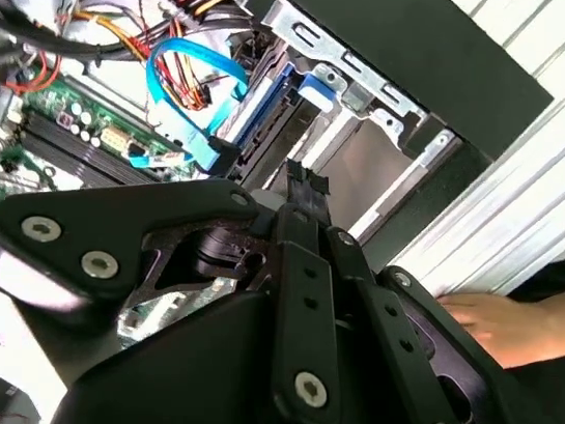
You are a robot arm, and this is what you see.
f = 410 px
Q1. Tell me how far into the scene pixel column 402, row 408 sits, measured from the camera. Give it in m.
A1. 0.071 m

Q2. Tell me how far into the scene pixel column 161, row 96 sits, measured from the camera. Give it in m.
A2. 0.162 m

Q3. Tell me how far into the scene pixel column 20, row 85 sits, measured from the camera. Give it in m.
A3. 0.298 m

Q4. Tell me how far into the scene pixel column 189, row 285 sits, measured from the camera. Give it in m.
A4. 0.109 m

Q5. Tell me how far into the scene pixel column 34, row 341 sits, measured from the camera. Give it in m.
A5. 0.064 m

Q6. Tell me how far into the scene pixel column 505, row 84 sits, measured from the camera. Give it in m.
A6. 0.178 m

